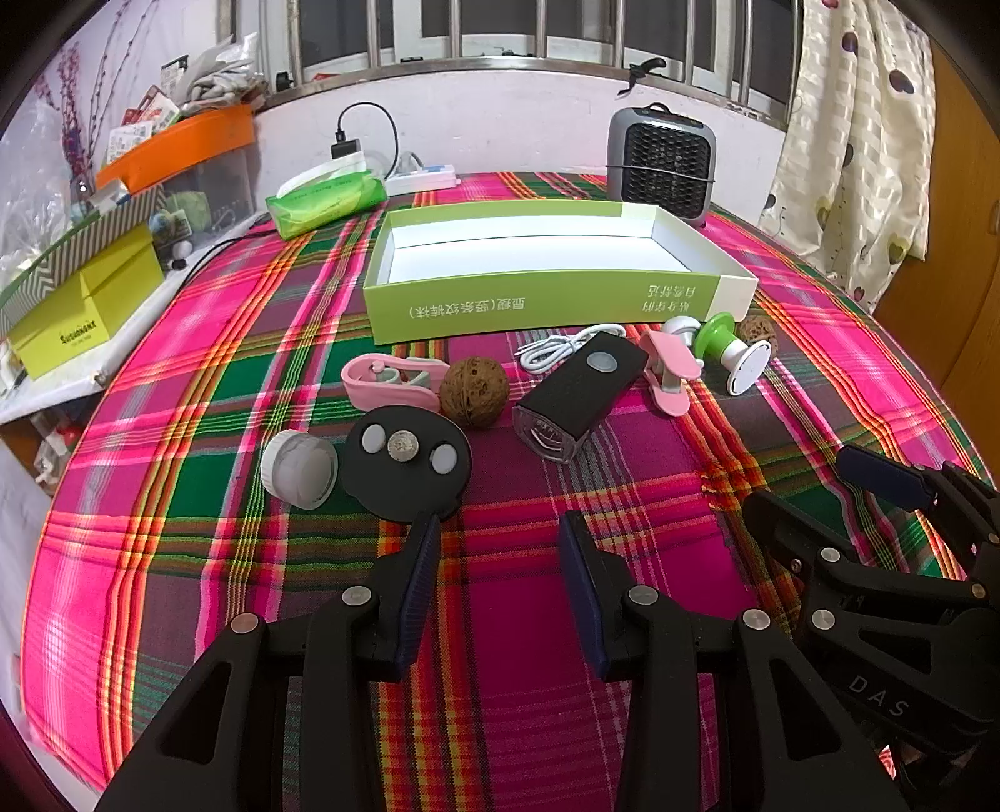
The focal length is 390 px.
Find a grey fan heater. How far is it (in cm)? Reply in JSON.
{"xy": [665, 159], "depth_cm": 29.4}
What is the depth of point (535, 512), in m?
0.13
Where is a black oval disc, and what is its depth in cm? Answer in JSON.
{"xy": [407, 466], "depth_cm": 12.7}
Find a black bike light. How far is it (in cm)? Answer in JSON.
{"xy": [580, 393], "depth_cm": 14.2}
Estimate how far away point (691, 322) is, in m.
0.18
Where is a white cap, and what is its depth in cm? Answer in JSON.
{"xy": [298, 469], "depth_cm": 12.1}
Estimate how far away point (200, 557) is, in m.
0.11
